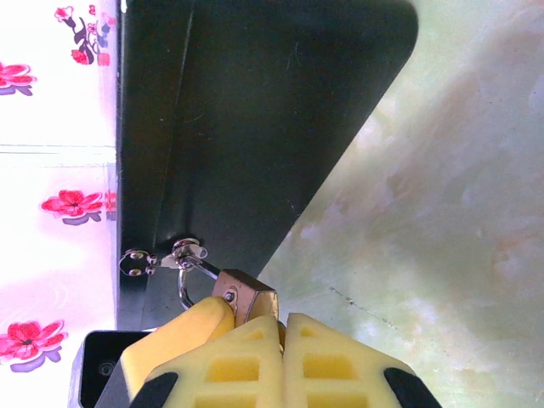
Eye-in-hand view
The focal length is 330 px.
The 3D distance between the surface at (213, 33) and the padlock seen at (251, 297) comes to 2.8 inches.
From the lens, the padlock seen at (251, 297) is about 3.9 inches away.
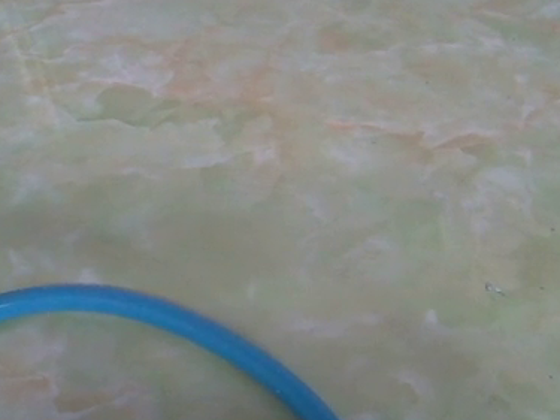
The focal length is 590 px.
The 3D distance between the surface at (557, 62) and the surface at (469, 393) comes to 7.2 inches.
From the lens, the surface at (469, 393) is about 6.8 inches away.
